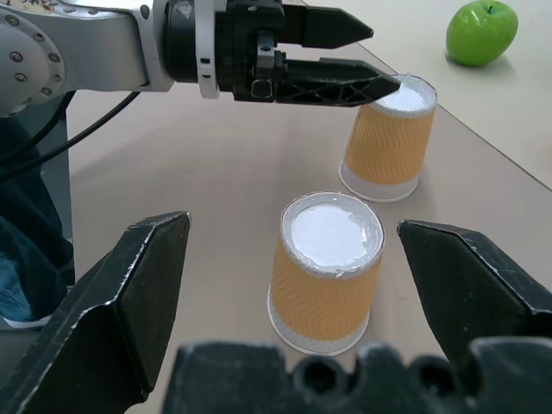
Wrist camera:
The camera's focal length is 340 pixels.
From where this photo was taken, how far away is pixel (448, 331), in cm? Pixel (448, 331) sits about 7.8 centimetres away.
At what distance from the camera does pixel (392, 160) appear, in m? 0.267 metres, roughly.
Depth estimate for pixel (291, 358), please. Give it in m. 0.221 metres from the camera.
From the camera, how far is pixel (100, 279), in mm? That's 61 millimetres.
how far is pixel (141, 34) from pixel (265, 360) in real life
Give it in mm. My estimate is 204 millimetres.
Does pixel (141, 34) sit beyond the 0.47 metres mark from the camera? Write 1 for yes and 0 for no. 0
